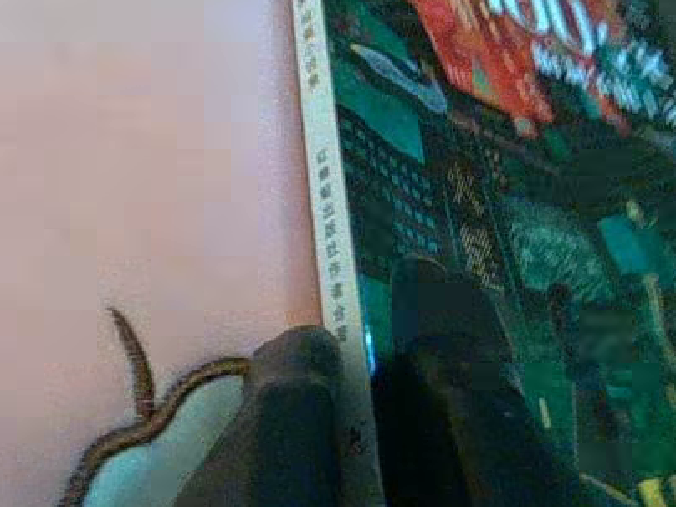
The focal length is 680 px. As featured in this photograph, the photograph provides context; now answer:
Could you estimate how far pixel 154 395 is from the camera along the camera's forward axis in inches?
3.97

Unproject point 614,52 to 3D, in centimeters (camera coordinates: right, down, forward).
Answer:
(8.4, -6.1, 21.2)

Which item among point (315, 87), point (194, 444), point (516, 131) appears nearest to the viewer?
point (194, 444)

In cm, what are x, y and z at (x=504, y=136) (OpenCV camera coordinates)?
(3.6, -2.6, 15.2)

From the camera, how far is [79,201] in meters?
0.111

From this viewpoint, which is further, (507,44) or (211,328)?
(507,44)

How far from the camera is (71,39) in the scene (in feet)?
0.412

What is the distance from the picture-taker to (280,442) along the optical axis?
6.5 cm

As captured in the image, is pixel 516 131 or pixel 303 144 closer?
pixel 303 144

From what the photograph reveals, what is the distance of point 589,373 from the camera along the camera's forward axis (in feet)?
0.438

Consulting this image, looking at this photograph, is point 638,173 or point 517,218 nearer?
point 517,218

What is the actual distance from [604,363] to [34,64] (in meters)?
0.122

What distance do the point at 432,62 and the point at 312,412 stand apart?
0.098 metres

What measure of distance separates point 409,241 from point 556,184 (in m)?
0.058

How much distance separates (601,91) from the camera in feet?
0.642

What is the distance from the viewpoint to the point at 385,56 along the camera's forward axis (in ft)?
0.443

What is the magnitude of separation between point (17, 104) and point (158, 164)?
0.025 meters

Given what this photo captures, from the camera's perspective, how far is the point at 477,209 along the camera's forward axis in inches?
5.26

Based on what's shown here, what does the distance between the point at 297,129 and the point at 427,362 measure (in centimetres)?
5.7

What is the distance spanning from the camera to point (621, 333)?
0.147 m

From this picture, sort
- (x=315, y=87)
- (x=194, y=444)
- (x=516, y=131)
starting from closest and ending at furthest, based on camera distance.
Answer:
(x=194, y=444) → (x=315, y=87) → (x=516, y=131)

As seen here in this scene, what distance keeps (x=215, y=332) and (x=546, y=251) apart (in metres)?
0.071

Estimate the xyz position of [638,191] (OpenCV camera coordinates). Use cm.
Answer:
(8.0, -1.6, 18.4)
